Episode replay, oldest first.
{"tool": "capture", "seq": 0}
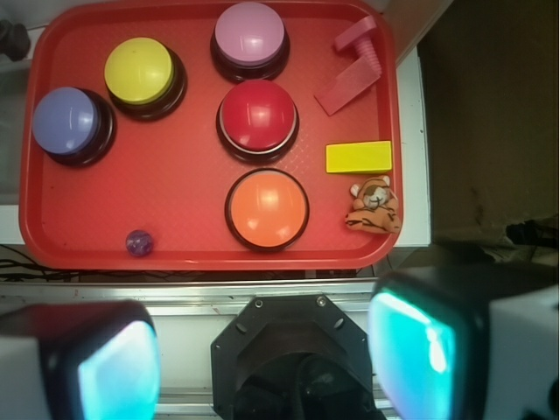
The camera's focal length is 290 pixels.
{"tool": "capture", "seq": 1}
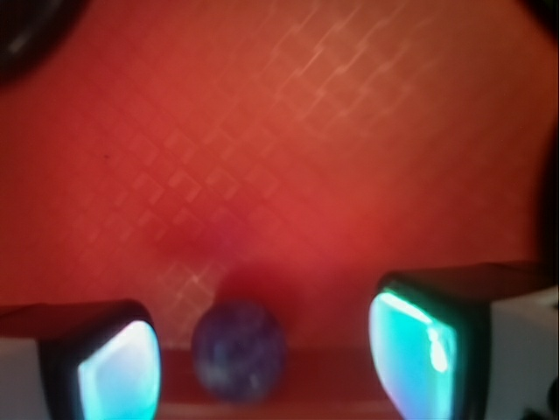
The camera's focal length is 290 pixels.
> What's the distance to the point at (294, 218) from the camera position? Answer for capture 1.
8.1 cm or so.
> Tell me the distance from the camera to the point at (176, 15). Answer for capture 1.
7.6 cm, roughly.
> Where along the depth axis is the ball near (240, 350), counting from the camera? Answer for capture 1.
Close to 6.8 cm.
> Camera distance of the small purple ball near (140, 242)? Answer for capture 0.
28.1 cm.
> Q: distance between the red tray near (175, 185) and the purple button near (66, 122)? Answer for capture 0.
approx 12.4 cm
